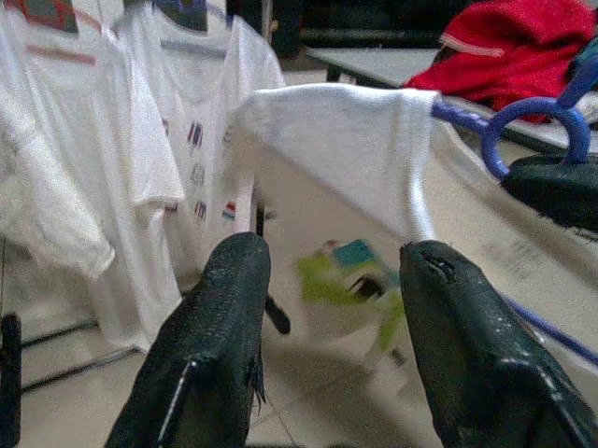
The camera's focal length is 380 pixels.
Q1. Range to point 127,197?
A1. I'd estimate 700 millimeters.

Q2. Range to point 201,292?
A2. I'd estimate 71 millimeters.

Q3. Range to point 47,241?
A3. I'd estimate 602 millimeters.

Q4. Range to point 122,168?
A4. I'd estimate 678 millimeters.

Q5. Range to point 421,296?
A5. I'd estimate 83 millimeters.

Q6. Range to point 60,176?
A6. I'd estimate 575 millimeters.

